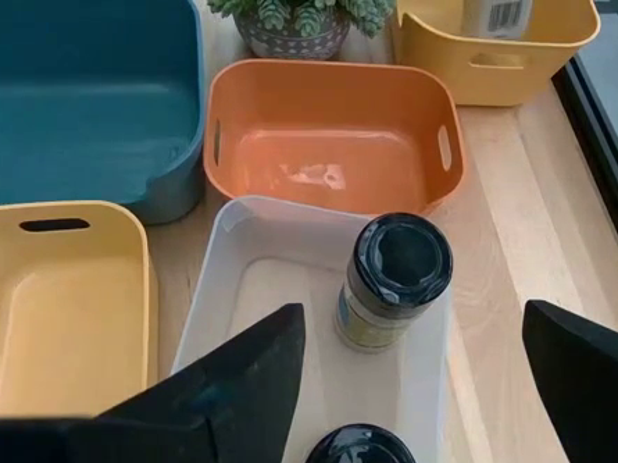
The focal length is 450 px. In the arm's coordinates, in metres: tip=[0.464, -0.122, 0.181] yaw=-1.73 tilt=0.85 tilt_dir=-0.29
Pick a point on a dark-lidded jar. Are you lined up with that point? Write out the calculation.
Dark-lidded jar: at (393, 278)
Going straight down, the gripper lands at: (345, 417)
Offset right in the picture ≈ 0.010 m
Offset up in the picture ≈ 0.043 m
Picture right, in the arm's axes = (cos(yaw), sin(yaw)) = (cos(-1.73), sin(-1.73)) = (-0.159, -0.987)
Picture up, in the arm's axes = (-sin(yaw), cos(yaw)) = (0.987, -0.159)
Move = offset right × picture right + offset up × picture up = 0.010 × (-0.159, -0.987) + 0.043 × (0.987, -0.159) = (0.041, -0.017) m
New position = tip + move = (0.464, -0.122) + (0.041, -0.017) = (0.505, -0.139) m
Distance to move = √(0.041² + (-0.017)²) = 0.044 m
Lined up (within 0.02 m)? 0.044 ≥ 0.02, so no
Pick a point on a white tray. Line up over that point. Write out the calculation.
White tray: at (250, 301)
Going straight down, the gripper lands at: (345, 417)
Offset right in the picture ≈ -0.063 m
Offset up in the picture ≈ 0.068 m
Picture right, in the arm's axes = (cos(yaw), sin(yaw)) = (cos(-1.73), sin(-1.73)) = (-0.159, -0.987)
Picture up, in the arm's axes = (-sin(yaw), cos(yaw)) = (0.987, -0.159)
Move = offset right × picture right + offset up × picture up = -0.063 × (-0.159, -0.987) + 0.068 × (0.987, -0.159) = (0.077, 0.051) m
New position = tip + move = (0.464, -0.122) + (0.077, 0.051) = (0.541, -0.071) m
Distance to move = √(0.077² + 0.051²) = 0.092 m
Lined up before moving (within 0.02 m)? 0.092 ≥ 0.02, so no
